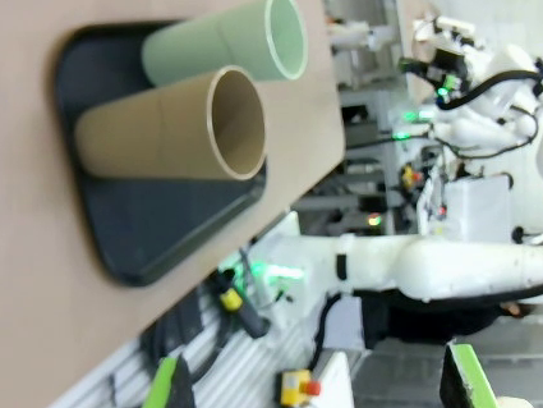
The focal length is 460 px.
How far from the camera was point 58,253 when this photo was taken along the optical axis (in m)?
0.377

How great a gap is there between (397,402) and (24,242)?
12.912 ft

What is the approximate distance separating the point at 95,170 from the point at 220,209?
22.4 centimetres

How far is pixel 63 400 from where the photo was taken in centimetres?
52.8

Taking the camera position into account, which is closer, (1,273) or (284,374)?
(1,273)

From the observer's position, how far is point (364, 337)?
2.498 m

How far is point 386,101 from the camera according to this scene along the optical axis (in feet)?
7.211

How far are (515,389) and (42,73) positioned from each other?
13.166 feet

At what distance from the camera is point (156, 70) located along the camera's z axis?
469 mm

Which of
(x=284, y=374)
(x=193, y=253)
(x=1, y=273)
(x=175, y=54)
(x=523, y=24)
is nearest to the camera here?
(x=1, y=273)

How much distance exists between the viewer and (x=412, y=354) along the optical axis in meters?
4.252

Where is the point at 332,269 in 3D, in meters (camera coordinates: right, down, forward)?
(0.124, 0.132, 0.935)

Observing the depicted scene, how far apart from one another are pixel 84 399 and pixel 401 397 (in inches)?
146.94

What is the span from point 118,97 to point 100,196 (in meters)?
0.100

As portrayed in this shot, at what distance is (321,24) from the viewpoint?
0.944 m

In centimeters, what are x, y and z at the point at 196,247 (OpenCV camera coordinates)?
(-8.8, 5.1, 53.7)

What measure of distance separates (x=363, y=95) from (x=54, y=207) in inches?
80.65

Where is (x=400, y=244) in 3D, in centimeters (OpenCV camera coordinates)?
(25.7, 8.2, 90.3)

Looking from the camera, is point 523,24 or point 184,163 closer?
point 184,163

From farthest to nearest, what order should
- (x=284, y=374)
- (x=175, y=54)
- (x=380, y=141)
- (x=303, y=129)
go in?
(x=380, y=141)
(x=284, y=374)
(x=303, y=129)
(x=175, y=54)

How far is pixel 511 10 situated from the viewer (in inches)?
171.38

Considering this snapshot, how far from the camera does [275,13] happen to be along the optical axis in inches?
17.58

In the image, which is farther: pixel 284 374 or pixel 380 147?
pixel 380 147
